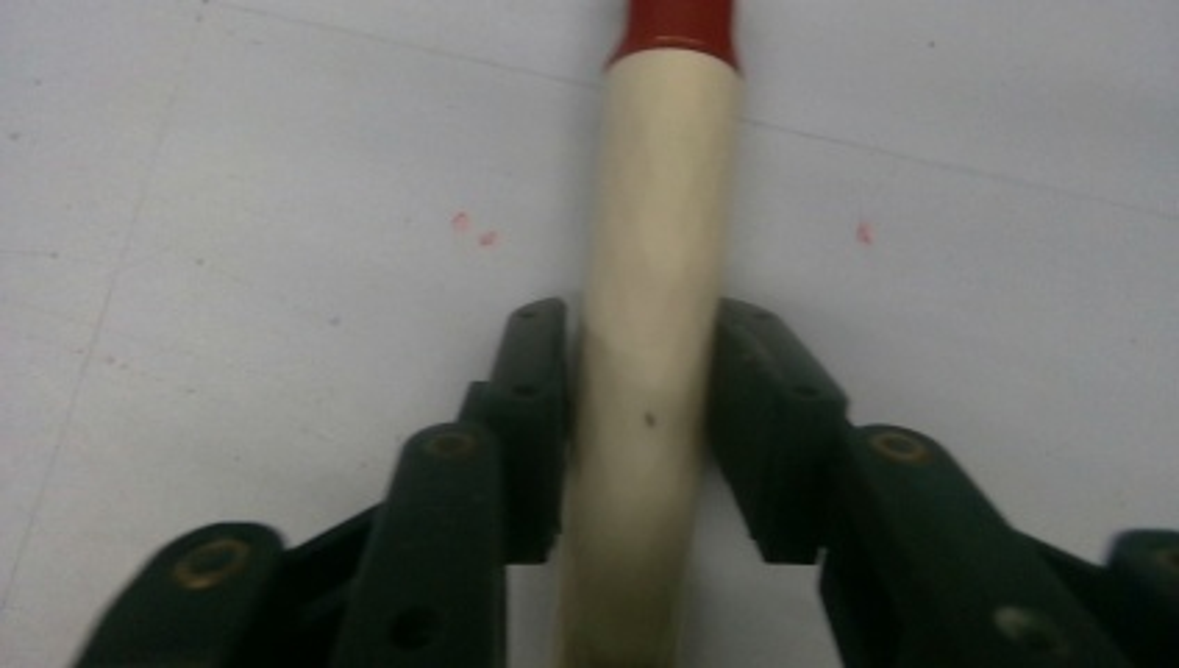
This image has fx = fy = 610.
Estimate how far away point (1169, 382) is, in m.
0.111
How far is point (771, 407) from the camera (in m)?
0.072
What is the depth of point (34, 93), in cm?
11.7
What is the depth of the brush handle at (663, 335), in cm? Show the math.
Actual size ≈ 1.9 cm
Edges: (581, 327), (711, 340)
Size in the image = √((711 − 581)² + (340 − 327)²) = 131 px
Distance from the camera = focal length × actual size ÷ size in the image = 610 × 1.9 ÷ 131 = 8.8 cm
